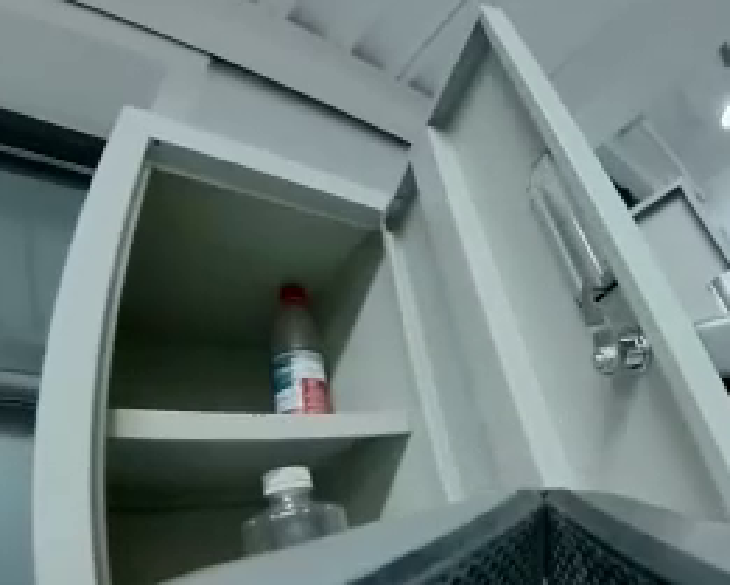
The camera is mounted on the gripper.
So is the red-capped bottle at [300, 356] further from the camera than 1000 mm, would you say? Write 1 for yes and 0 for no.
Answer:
0
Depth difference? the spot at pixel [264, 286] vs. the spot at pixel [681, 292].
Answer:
153 mm.
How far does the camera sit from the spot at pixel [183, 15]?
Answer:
1059 mm.
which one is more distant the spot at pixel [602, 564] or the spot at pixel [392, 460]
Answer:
The spot at pixel [392, 460].
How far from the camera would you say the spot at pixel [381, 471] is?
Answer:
432 mm.
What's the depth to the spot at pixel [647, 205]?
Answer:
493 mm.
